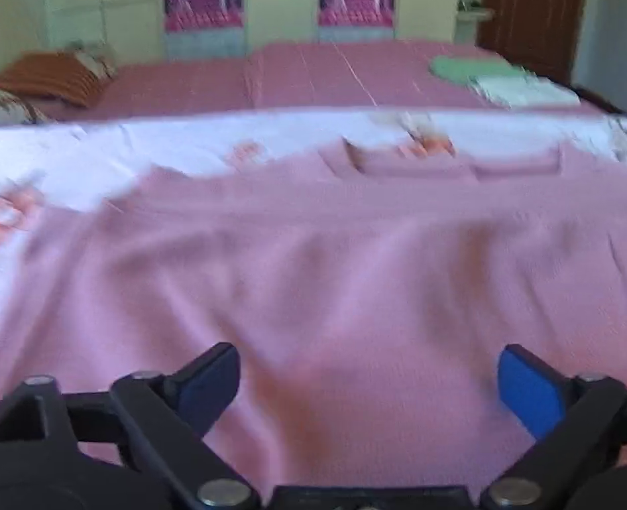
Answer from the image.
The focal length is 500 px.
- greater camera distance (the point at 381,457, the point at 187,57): the point at 187,57
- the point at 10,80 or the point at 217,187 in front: the point at 217,187
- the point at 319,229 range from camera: 24.2 cm
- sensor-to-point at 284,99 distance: 120.5 cm
